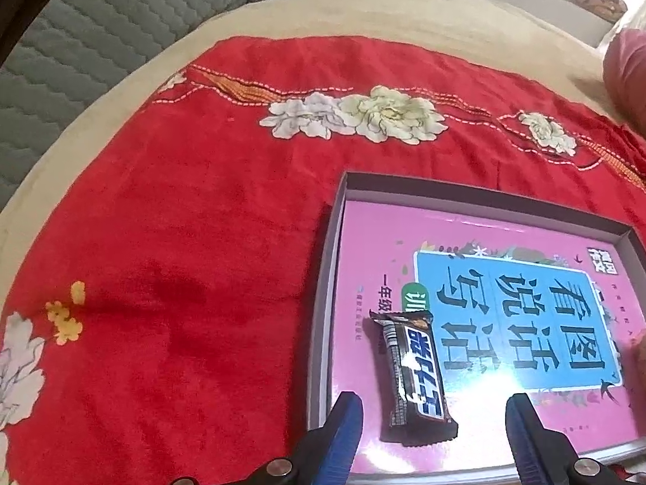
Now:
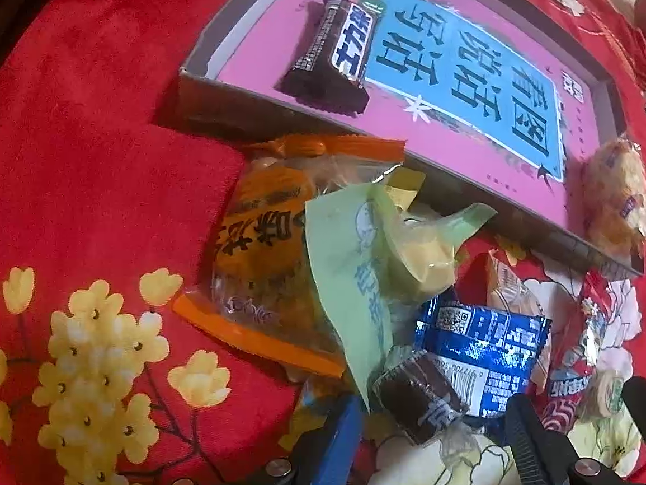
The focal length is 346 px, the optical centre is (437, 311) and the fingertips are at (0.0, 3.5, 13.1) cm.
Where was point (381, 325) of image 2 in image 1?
out of view
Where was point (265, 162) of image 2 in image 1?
out of view
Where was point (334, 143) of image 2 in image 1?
out of view
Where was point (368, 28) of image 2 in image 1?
[429, 348]
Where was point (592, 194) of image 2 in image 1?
out of view
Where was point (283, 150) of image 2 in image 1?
out of view
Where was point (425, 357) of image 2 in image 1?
out of view
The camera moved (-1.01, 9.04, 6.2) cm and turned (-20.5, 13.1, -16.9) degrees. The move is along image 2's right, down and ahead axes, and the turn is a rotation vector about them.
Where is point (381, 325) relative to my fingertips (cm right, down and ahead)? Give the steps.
In image 1: out of view, so can't triangulate
Depth ≈ 13.4 cm
Right of the camera = (x − centre x) × depth / focal length = (381 − 437) × 13.4 / 346 = -2.2 cm
Down from the camera = (y − centre y) × depth / focal length = (325 − 311) × 13.4 / 346 = 0.5 cm
Offset = (right, down, depth) − fingertips = (-2.2, 0.5, 13.4) − (0.0, 3.5, 13.1) = (-2.2, -3.0, 0.3) cm
Between the fingers? no
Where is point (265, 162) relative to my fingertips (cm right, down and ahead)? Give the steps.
In image 1: out of view, so can't triangulate
Depth ≈ 11.3 cm
Right of the camera ≈ -6.7 cm
Down from the camera ≈ -5.8 cm
Offset = (right, down, depth) − fingertips = (-6.7, -5.8, 11.3) − (0.0, 3.5, 13.1) = (-6.7, -9.3, -1.8) cm
Between the fingers? no
